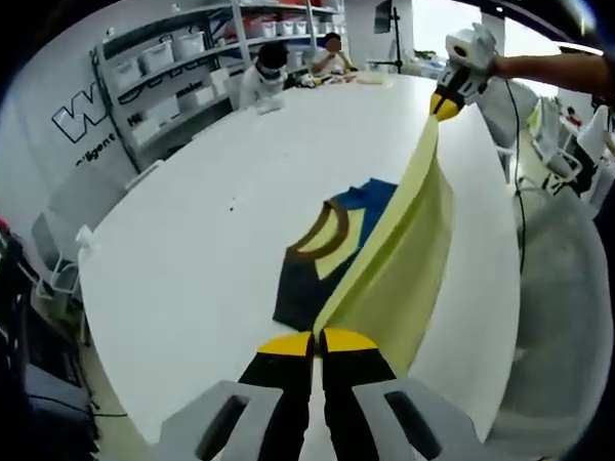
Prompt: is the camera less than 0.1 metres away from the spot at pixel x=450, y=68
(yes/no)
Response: No.

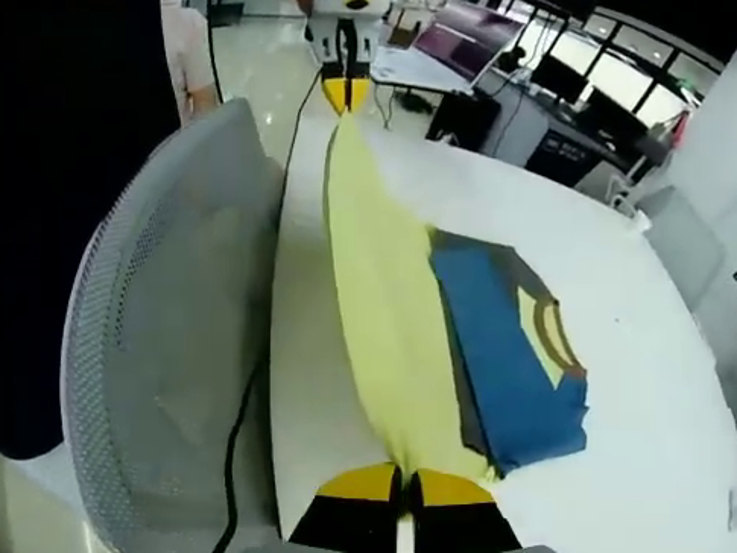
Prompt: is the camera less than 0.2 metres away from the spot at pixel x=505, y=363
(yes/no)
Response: No.

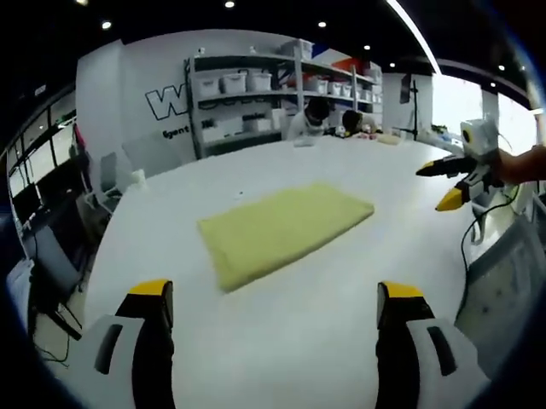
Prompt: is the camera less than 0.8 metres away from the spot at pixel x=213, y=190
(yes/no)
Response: Yes.

